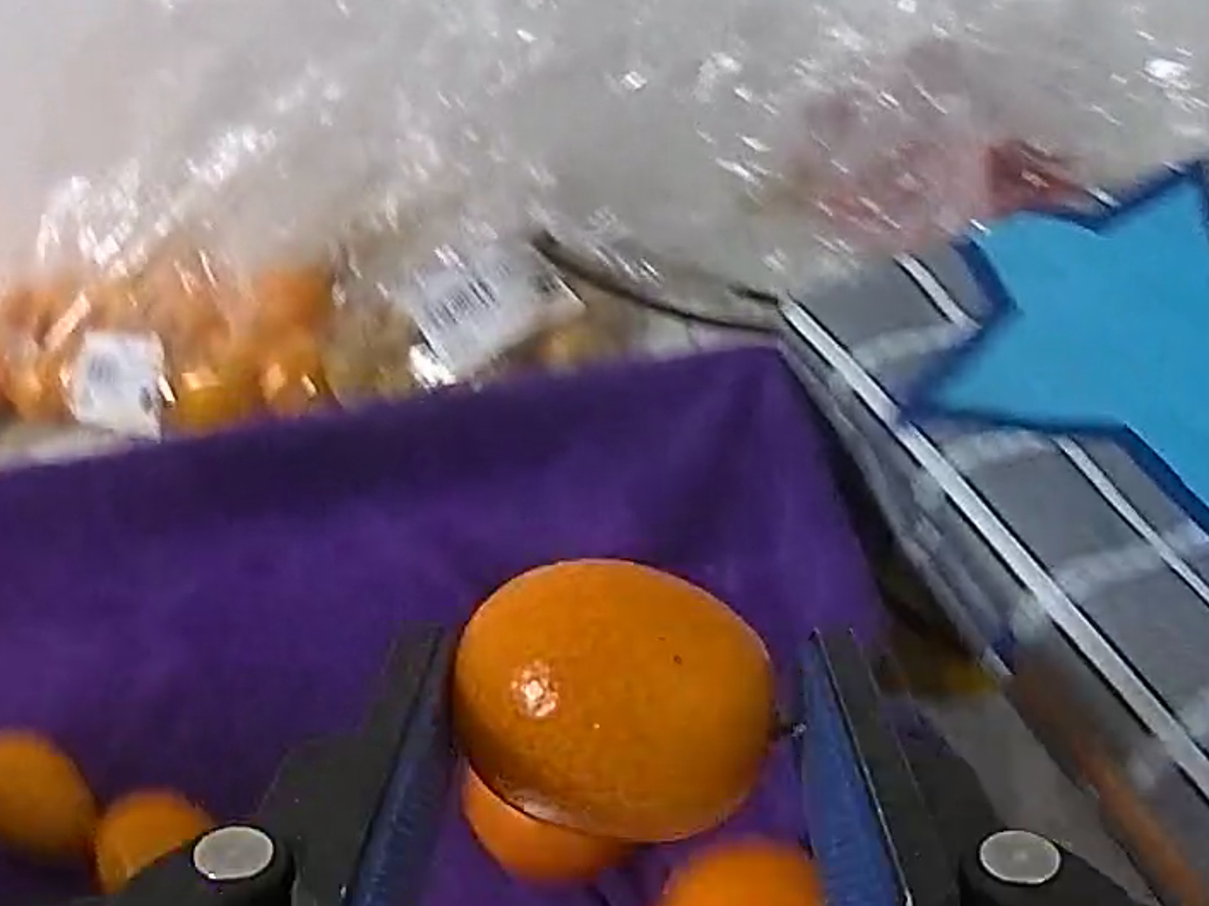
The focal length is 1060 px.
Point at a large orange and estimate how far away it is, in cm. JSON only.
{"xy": [610, 694], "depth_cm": 9.9}
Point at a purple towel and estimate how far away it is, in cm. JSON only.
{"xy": [173, 610], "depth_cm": 31.6}
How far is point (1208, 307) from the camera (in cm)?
28.7
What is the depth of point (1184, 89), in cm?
37.1
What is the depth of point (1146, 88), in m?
0.38
